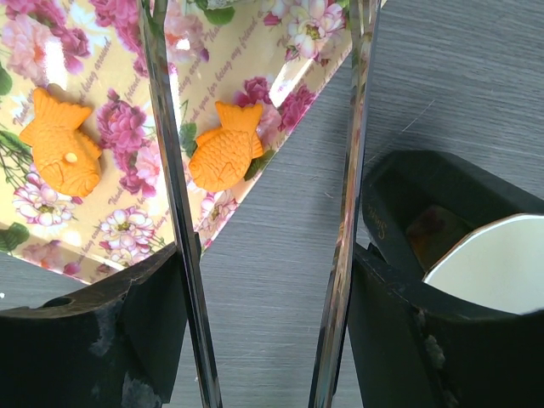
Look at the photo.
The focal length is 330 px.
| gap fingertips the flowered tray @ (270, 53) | 11.3 cm |
